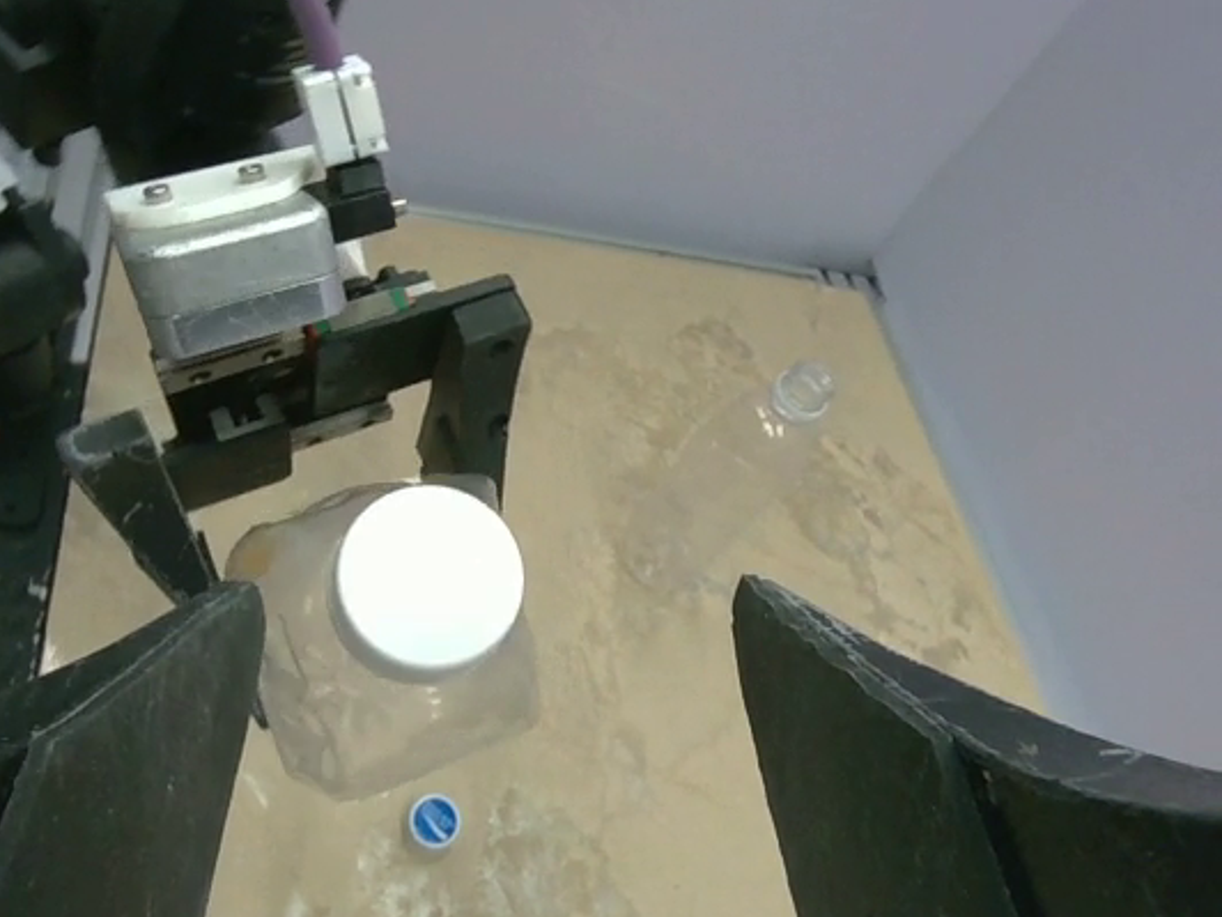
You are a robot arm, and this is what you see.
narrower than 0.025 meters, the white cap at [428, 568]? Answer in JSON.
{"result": false}
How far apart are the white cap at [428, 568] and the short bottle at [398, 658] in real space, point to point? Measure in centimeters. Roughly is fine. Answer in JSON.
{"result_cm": 2}
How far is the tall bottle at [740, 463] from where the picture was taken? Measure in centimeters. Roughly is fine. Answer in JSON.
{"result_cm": 53}
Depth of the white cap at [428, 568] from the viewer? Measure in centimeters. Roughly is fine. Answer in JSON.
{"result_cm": 18}
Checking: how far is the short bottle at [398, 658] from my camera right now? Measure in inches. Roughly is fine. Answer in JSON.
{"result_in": 7}
